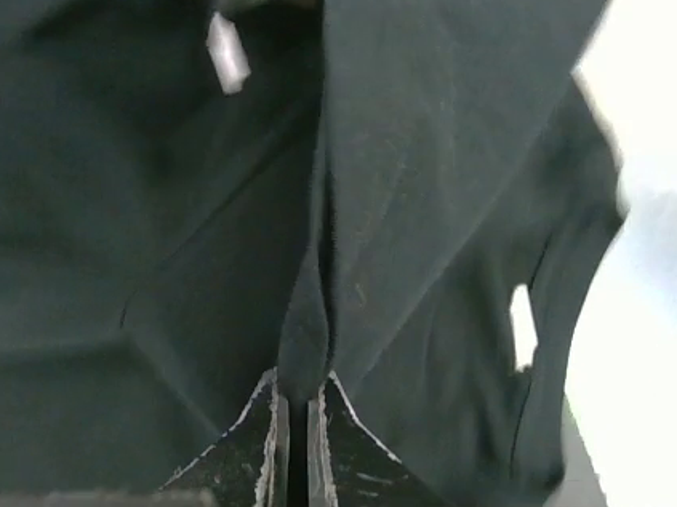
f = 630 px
In camera coordinates, the spot at pixel x=420, y=383 has a depth of 12.6 inches.
The camera depth at the spot at pixel x=272, y=255 is 12.4 inches.
The range from the camera to the spot at pixel x=479, y=384 is 12.4 inches.
The camera depth at the spot at pixel x=599, y=136 is 12.6 inches.
The camera sees the spot at pixel x=95, y=223 at a depth of 13.4 inches.
